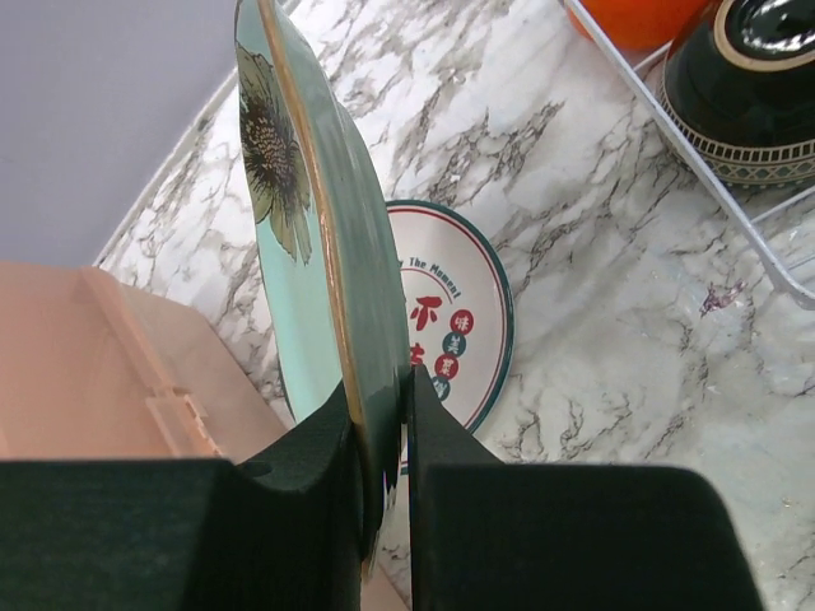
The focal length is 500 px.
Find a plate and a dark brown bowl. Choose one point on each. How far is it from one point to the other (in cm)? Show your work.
Plate: at (460, 308), depth ≈ 35.8 cm
Dark brown bowl: at (736, 85), depth ≈ 22.4 cm
Difference across the image ≈ 15.1 cm
Depth difference = 35.8 − 22.4 = 13.4 cm
Total distance = √(difference across the image² + depth difference²) = √(15.1² + 13.4²) = 20.2 cm
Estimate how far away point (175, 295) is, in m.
0.53
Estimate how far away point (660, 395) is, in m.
0.28
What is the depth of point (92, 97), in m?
0.52
